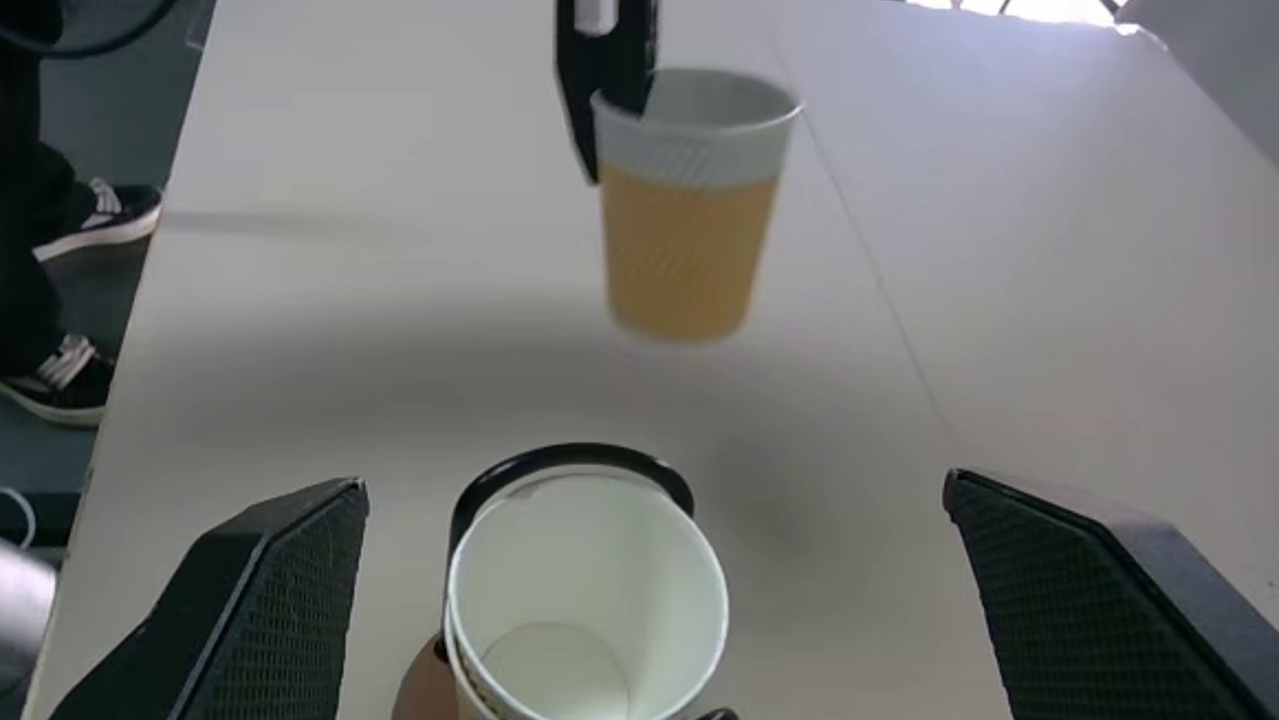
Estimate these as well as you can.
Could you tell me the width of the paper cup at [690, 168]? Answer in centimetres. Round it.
Just about 6 centimeters.

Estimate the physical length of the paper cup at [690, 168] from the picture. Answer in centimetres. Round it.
10 centimeters end to end.

